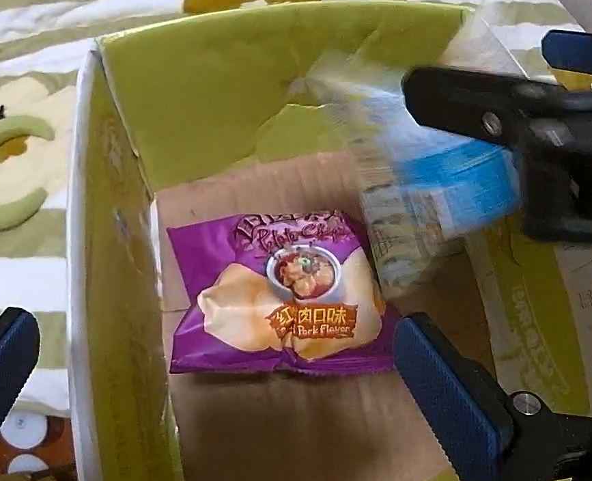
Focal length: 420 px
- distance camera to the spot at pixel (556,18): 731mm.
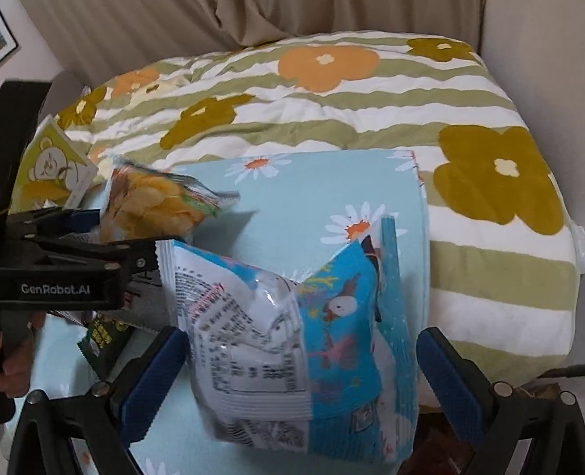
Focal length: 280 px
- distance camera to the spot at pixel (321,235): 180mm.
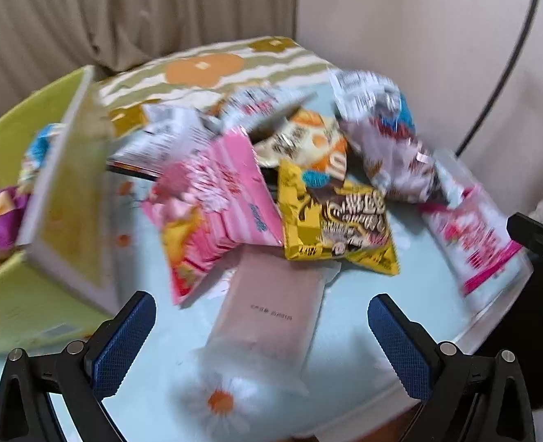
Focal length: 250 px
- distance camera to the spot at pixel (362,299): 187mm.
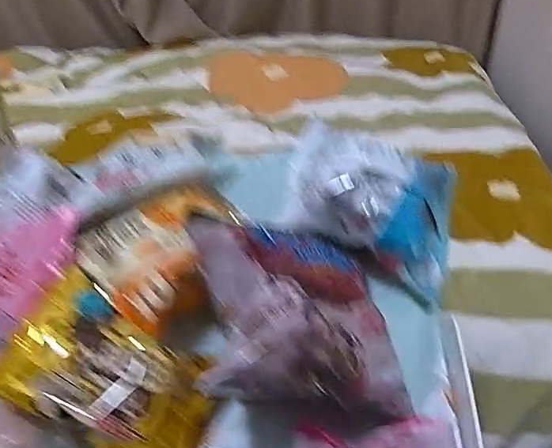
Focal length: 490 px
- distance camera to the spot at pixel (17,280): 261mm.
